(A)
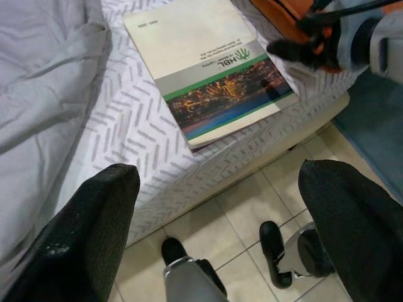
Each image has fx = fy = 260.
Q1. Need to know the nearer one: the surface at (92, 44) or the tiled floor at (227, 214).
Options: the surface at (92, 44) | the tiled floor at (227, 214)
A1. the surface at (92, 44)

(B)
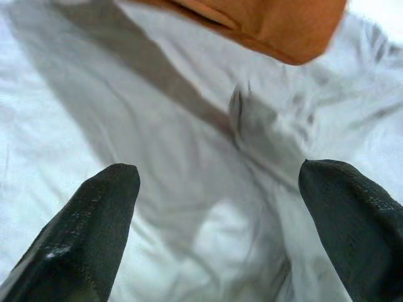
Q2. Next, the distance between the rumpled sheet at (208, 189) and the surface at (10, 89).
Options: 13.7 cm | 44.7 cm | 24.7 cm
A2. 24.7 cm

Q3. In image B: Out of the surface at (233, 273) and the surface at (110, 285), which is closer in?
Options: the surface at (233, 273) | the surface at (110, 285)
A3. the surface at (110, 285)

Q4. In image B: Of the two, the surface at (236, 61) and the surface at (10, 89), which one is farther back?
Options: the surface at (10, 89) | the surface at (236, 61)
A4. the surface at (236, 61)

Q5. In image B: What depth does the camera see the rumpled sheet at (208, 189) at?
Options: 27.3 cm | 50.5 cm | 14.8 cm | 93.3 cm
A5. 27.3 cm

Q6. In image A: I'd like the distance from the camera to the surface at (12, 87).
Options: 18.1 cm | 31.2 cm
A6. 31.2 cm

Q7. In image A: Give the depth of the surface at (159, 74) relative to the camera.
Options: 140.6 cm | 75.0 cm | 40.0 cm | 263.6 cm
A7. 40.0 cm

